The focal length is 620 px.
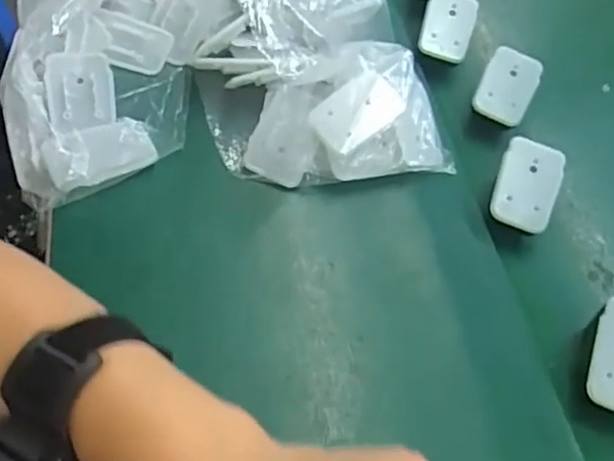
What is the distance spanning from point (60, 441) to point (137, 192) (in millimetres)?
199

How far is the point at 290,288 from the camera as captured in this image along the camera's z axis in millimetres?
385

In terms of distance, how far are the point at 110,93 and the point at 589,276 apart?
36.5cm

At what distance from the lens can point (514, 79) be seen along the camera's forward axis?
48.9cm

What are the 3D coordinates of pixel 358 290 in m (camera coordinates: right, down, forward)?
(0.033, 0.038, 0.392)

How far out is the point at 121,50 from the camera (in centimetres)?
45.4

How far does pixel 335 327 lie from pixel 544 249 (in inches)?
6.87

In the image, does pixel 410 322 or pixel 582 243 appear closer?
pixel 410 322

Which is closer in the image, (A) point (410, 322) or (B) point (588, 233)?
(A) point (410, 322)

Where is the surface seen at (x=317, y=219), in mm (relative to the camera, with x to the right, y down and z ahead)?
(7, -7, 421)

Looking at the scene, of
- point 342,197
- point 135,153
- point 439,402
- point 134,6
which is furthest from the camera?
point 134,6

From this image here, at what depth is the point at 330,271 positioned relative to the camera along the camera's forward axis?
1.303 ft

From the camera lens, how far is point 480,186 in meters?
0.461

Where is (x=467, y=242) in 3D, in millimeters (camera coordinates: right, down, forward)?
(112, 8, 429)

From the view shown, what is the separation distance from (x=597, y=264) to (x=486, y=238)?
85mm

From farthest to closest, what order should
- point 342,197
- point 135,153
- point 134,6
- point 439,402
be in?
point 134,6
point 342,197
point 135,153
point 439,402

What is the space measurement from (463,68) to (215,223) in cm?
25.5

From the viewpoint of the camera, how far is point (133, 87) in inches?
17.83

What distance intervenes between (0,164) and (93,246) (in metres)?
0.225

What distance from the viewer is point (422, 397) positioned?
0.357 meters

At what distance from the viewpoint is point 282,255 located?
1.308ft

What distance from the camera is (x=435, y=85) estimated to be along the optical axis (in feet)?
1.713

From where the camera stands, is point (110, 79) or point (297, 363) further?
point (110, 79)
